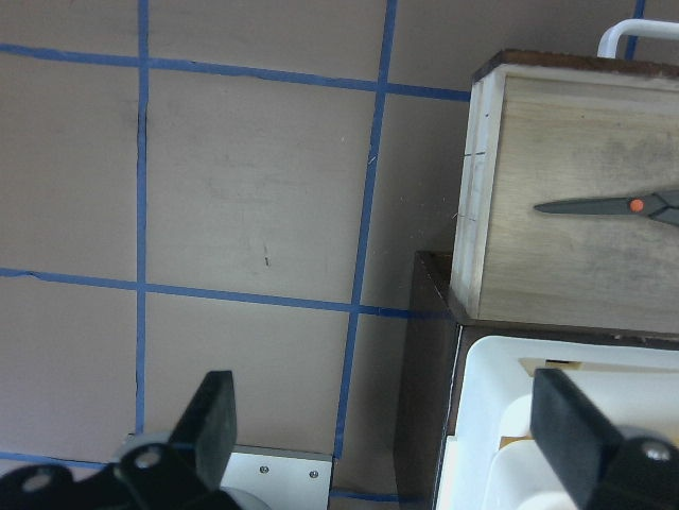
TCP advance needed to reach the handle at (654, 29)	23 centimetres
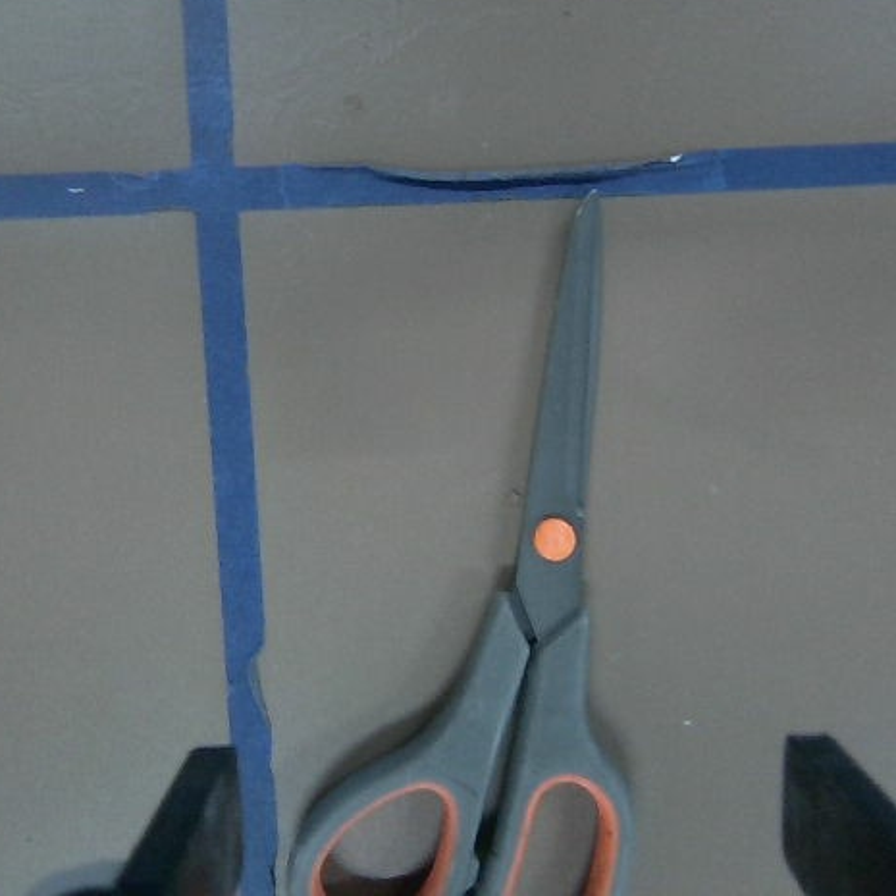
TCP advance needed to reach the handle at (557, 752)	5 centimetres
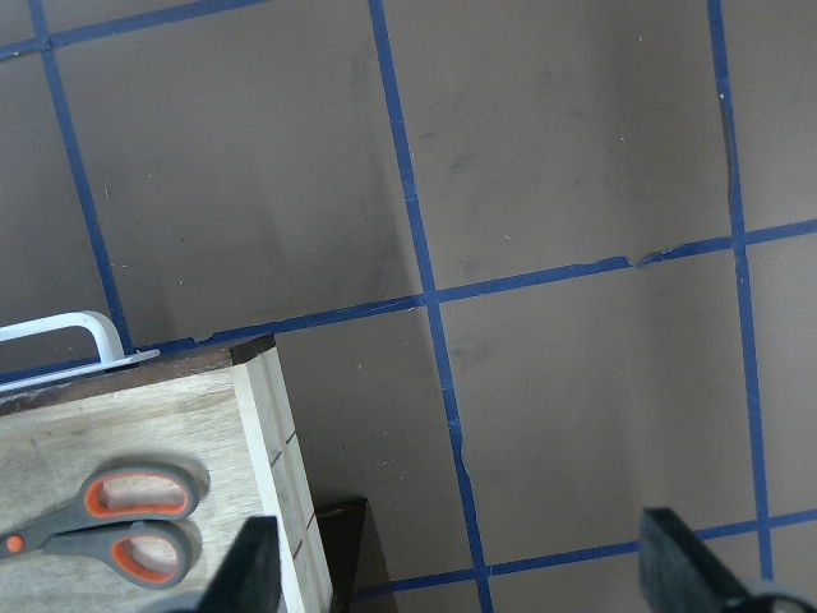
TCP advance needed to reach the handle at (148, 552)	19 centimetres
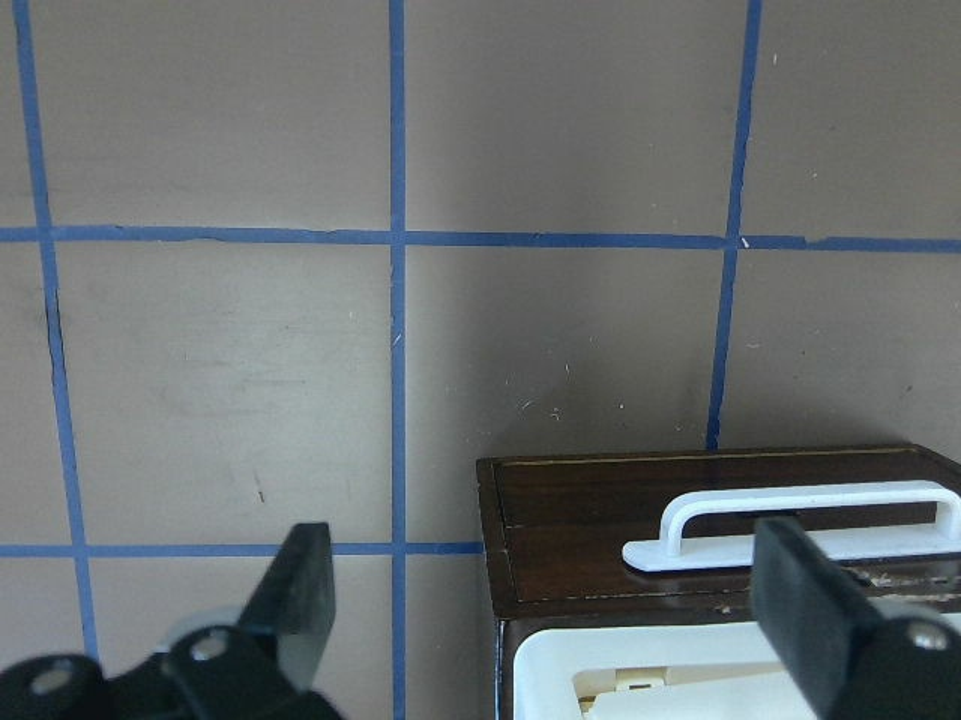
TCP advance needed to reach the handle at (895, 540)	24 centimetres
